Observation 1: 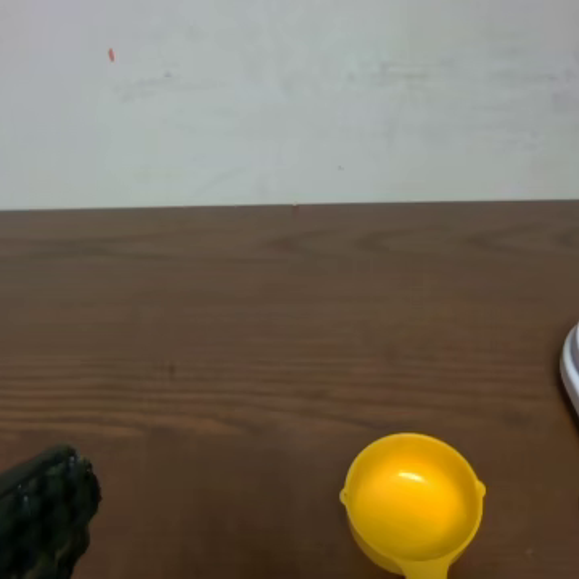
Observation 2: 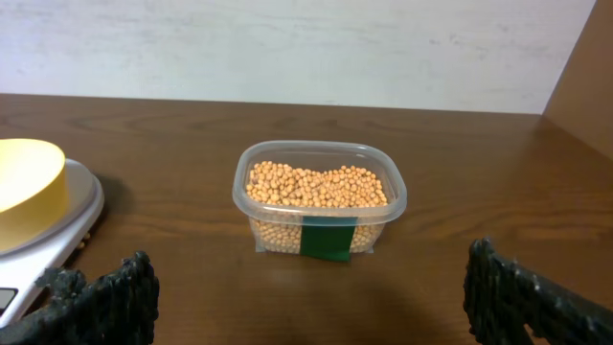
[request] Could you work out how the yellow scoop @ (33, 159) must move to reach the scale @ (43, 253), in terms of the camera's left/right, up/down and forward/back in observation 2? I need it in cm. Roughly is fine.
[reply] Right 3cm, down 8cm and back 2cm.
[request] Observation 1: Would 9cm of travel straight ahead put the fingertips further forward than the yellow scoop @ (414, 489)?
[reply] No.
